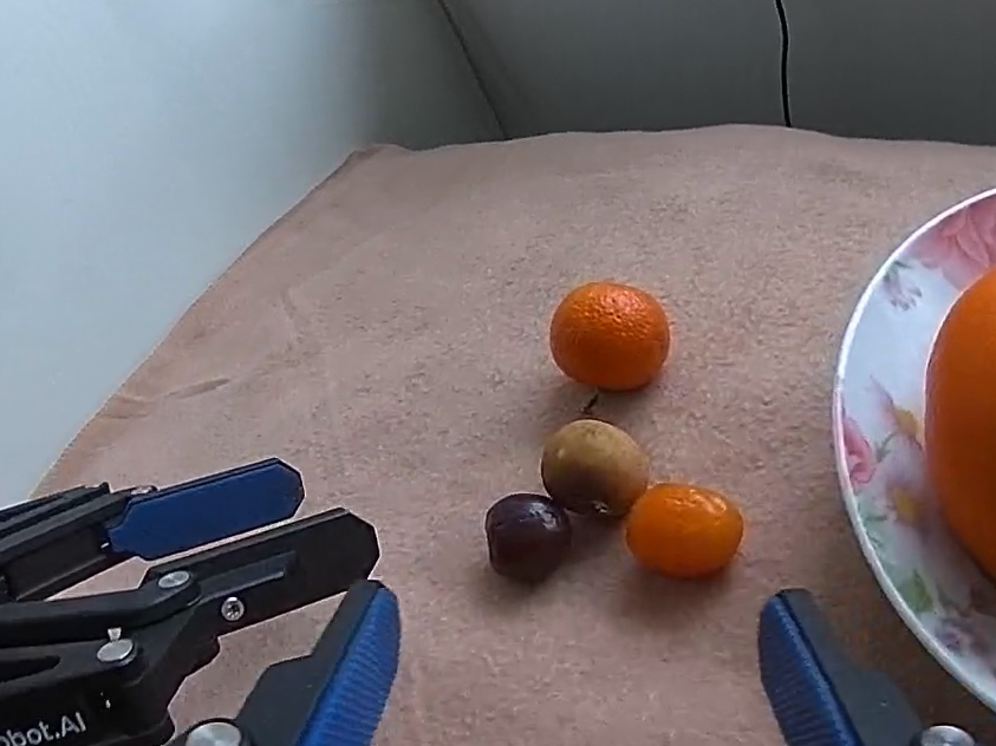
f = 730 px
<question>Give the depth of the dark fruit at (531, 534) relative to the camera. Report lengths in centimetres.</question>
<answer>19.2 cm</answer>
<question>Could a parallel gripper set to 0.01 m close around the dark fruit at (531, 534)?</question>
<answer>no</answer>
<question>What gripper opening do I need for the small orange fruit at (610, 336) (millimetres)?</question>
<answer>37 mm</answer>
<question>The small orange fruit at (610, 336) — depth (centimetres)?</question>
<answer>21.6 cm</answer>
